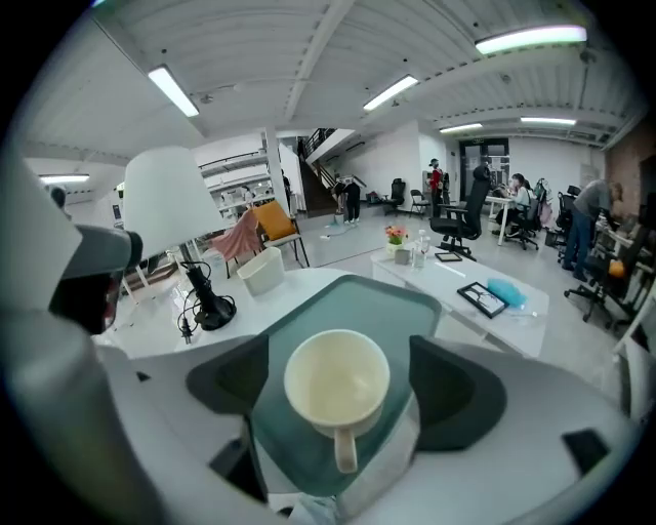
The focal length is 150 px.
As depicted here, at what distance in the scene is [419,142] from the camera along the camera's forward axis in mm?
3275

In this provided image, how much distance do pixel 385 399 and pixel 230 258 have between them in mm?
2436

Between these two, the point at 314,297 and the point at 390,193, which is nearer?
the point at 314,297

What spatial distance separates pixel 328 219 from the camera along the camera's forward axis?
4.22 meters

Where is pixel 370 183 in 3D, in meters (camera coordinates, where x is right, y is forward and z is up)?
(1.424, 5.283, 2.896)

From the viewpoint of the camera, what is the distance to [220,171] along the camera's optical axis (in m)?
2.66

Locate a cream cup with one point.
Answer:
(337, 385)

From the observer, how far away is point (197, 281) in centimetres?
26.9

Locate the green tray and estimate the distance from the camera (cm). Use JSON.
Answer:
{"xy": [379, 298], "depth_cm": 31.8}

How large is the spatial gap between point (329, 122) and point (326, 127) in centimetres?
20.4

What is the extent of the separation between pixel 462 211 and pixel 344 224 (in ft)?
9.96

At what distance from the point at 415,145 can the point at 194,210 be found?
5.18m

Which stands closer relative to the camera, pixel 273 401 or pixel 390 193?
pixel 273 401

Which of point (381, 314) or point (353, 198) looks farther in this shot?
point (353, 198)

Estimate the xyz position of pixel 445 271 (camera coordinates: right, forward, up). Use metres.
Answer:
(0.634, 0.755, -0.054)

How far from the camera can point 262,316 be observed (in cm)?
31.2

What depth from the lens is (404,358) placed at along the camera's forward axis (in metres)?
0.18

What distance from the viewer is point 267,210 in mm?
1792

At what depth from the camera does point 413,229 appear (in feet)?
10.16
